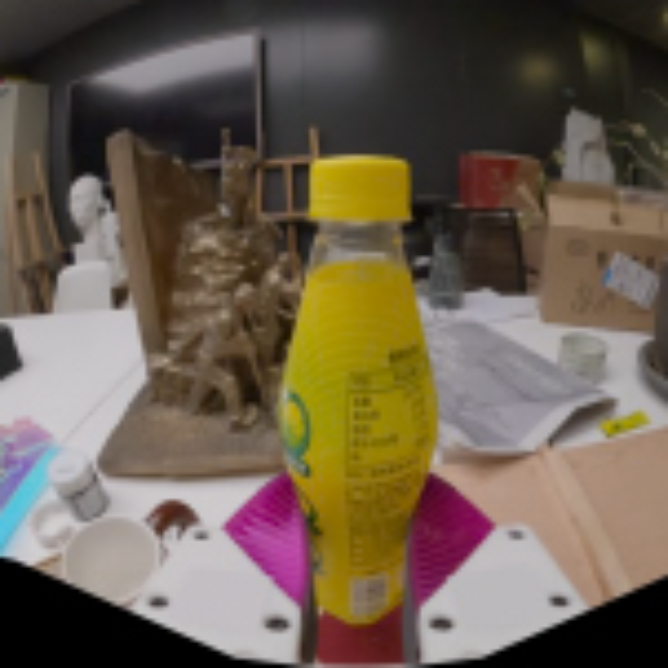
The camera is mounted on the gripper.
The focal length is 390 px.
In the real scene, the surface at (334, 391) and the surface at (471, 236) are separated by 1987 mm, point to point.
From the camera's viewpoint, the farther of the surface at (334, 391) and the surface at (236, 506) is the surface at (236, 506).
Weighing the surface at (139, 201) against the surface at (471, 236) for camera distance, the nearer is the surface at (139, 201).
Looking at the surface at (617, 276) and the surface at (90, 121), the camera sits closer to the surface at (617, 276).
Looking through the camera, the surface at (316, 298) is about 99 mm away.
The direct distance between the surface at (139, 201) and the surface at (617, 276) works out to 854 mm.
